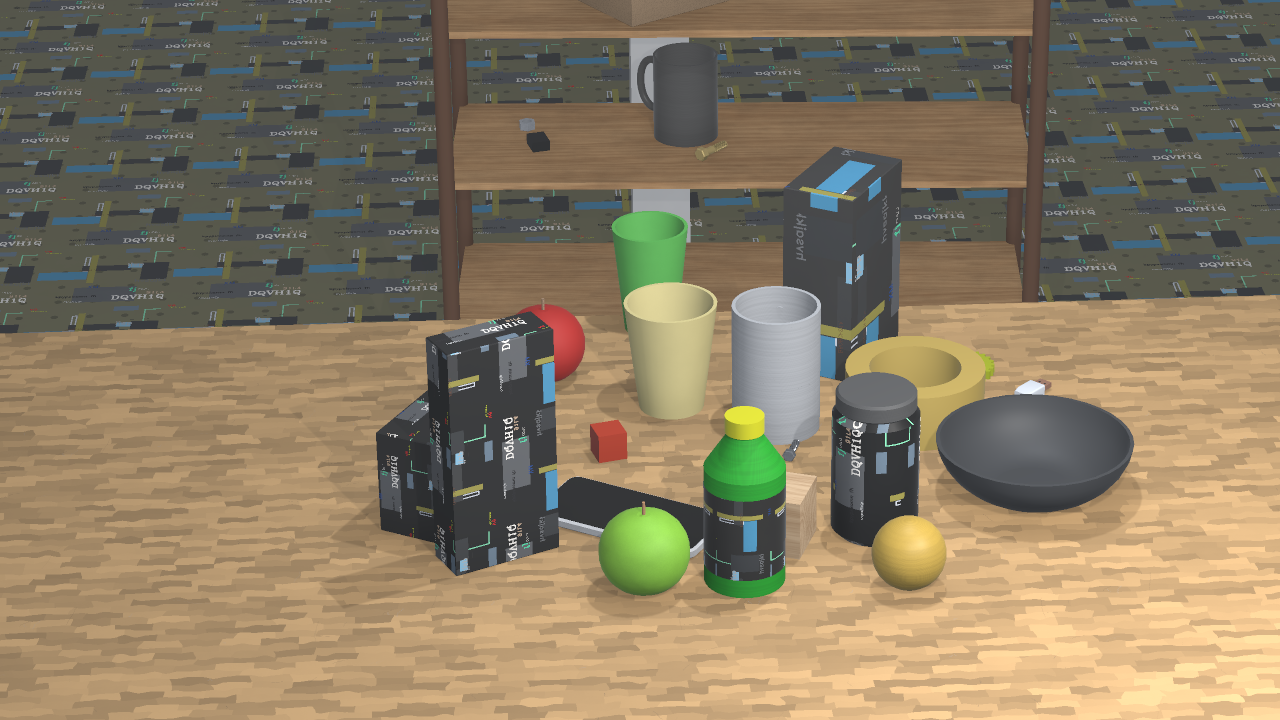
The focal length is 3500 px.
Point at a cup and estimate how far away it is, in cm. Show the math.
Position in the image: (670, 346)
Opposite edges: (670, 282), (670, 419)
Size in the image = 419 − 282 = 137 px
Real size ≈ 11.6 cm
Distance = focal length × real size / size in the image = 3500 × 11.6 / 137 = 296.4 cm
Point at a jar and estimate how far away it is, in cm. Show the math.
Position in the image: (874, 454)
Opposite edges: (873, 540), (877, 372)
Size in the image = √((877 − 873)² + (540 − 372)²) = 168 px
Real size ≈ 13.0 cm
Distance = focal length × real size / size in the image = 3500 × 13.0 / 168 = 270.8 cm
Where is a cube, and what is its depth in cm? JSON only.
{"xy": [608, 441], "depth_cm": 283.8}
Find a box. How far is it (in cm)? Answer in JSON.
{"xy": [846, 248], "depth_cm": 291.2}
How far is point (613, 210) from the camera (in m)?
5.383
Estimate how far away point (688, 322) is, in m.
2.861
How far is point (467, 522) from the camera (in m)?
2.668
